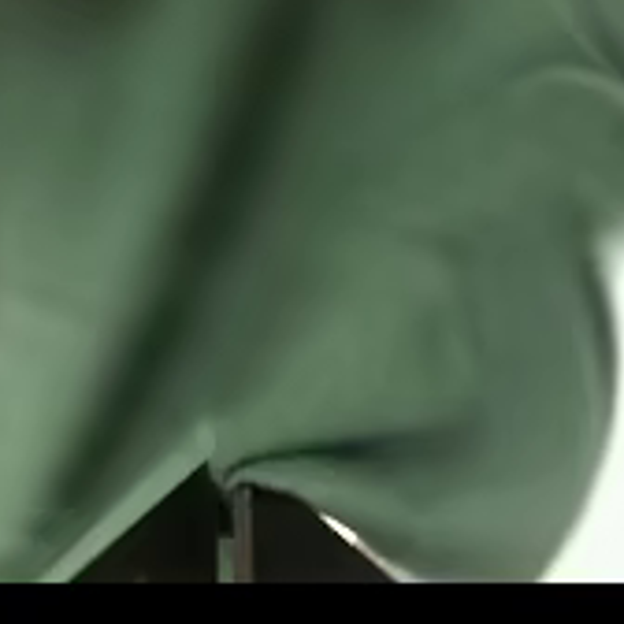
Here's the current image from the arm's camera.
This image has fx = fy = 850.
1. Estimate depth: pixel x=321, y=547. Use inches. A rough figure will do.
6
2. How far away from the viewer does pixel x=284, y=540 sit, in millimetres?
147
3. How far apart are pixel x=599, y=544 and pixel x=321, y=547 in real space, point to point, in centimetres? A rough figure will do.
9
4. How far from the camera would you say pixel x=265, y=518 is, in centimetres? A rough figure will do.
16
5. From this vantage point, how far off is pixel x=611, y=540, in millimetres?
204
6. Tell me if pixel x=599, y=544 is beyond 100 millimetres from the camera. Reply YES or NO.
YES.
